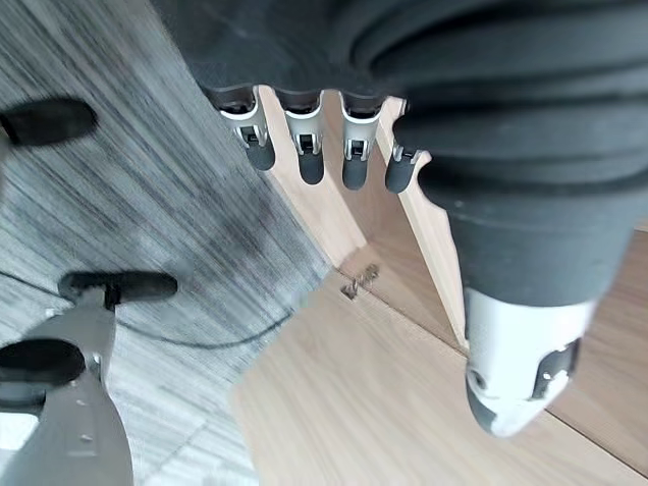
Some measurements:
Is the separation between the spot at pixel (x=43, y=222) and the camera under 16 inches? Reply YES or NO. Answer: NO
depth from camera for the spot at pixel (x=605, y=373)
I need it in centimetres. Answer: about 40.7 centimetres
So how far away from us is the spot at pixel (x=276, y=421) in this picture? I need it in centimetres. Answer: about 63.1 centimetres
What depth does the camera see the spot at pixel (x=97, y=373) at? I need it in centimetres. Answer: about 35.2 centimetres
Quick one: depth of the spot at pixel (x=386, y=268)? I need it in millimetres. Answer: about 710 millimetres
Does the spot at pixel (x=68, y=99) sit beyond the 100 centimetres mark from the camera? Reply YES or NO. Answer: NO
